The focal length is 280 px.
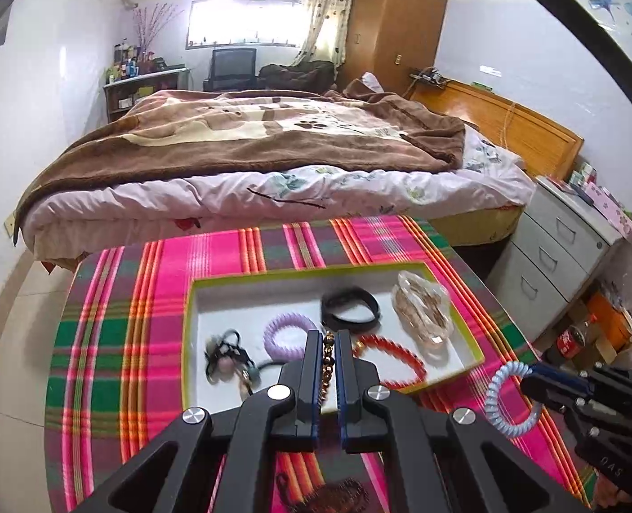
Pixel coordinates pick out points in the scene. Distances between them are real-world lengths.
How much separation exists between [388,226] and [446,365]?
0.254 m

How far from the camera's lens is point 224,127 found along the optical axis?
0.914 meters

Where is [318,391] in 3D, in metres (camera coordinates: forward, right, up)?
(0.080, 0.000, -0.043)

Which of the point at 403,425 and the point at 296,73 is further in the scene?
the point at 296,73

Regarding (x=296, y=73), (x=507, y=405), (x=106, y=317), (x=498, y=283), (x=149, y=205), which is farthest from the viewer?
(x=296, y=73)

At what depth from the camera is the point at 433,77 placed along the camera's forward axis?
1.593 m

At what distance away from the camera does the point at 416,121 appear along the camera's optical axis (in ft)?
4.393

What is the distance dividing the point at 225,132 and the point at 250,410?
99.1 cm

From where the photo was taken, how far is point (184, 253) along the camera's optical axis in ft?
1.129

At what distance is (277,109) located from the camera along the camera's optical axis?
118.4 cm

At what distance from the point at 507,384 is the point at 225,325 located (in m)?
0.324

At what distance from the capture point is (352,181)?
68.4 cm

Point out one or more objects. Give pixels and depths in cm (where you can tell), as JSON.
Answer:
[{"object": "gold bead chain", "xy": [328, 366]}, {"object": "red bead bracelet", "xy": [396, 356]}, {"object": "black band", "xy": [349, 308]}, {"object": "white tray", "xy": [226, 286], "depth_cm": 28.3}, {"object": "lilac spiral band", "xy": [291, 333]}]

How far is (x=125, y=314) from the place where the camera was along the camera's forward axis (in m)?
0.257

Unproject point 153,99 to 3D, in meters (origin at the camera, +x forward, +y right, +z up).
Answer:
(1.259, -0.993, 0.956)

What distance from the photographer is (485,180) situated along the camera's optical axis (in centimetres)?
87.6

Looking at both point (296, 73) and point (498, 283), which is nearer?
point (498, 283)

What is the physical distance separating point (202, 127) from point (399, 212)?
2.450ft
